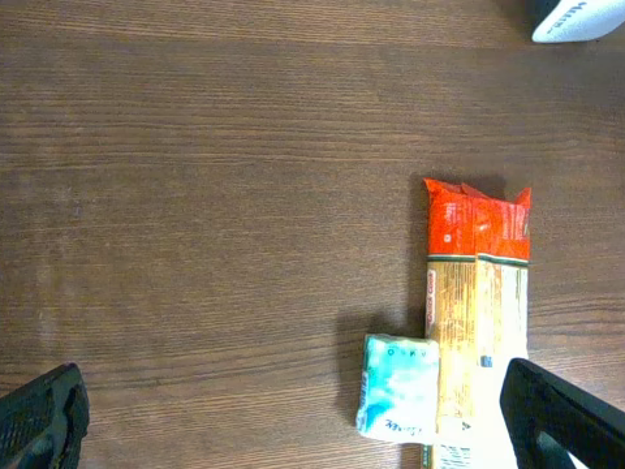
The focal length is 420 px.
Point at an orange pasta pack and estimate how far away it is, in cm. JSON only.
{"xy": [479, 223], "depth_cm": 33.3}
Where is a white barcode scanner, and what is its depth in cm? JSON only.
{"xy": [574, 20], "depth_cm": 37.1}
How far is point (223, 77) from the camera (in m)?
0.346
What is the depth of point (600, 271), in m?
0.389
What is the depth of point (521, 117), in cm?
39.2
